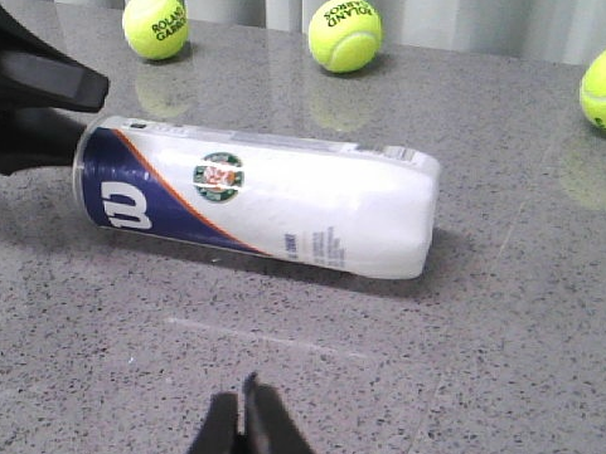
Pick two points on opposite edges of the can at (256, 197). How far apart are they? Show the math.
Physical size ≈ 21.1 cm
Opposite edges: (73, 177), (433, 217)
Size in the image = √((433 − 73)² + (217 − 177)²) = 362 px
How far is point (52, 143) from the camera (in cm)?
38.1
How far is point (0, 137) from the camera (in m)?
0.38
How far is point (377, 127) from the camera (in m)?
0.51
